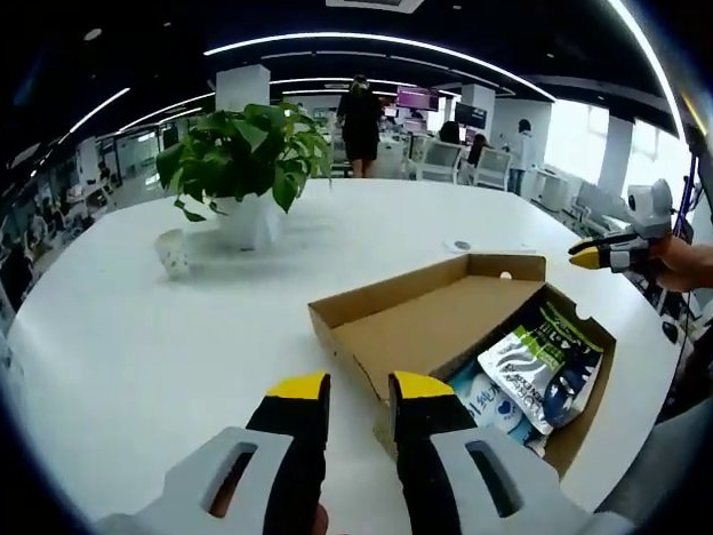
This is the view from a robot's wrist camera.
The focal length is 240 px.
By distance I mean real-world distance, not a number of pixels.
Distance, the spot at (x=569, y=293) to the spot at (x=513, y=120)? Tell me briefly.
About 678.0 centimeters apart.
Now determine: the spot at (x=513, y=120) or the spot at (x=247, y=399), which is farther from the camera? Tell me briefly.
I think the spot at (x=513, y=120).
distance camera the spot at (x=569, y=293)
Tell me briefly.
It's 38.2 centimeters away.
Which is farther out, the spot at (x=511, y=174) or the spot at (x=350, y=326)? Tell me briefly.
It's the spot at (x=511, y=174).
Work out how far the spot at (x=182, y=213) is from the spot at (x=429, y=106). Tell me briefly.
Estimated: 337.0 centimeters.
I want to know how far the spot at (x=429, y=106) is from the camera. Tell me briefly.
276.6 centimeters from the camera.
